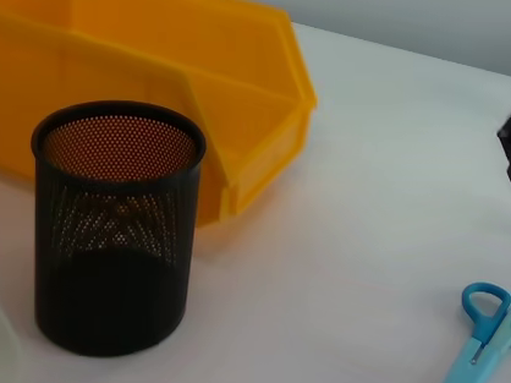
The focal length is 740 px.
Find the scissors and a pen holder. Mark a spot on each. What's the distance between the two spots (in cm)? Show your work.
Scissors: pixel (493, 332), depth ~ 42.4 cm
Pen holder: pixel (116, 245), depth ~ 34.7 cm
Offset in the image plane ~ 20.4 cm
Depth offset = 42.4 - 34.7 = 7.7 cm
Straight-line distance = sqrt(offset in the image plane**2 + depth offset**2) = sqrt(20.4**2 + 7.7**2) = 21.8 cm
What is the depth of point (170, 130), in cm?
39.8
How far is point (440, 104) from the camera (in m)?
0.724
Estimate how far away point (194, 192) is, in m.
0.366
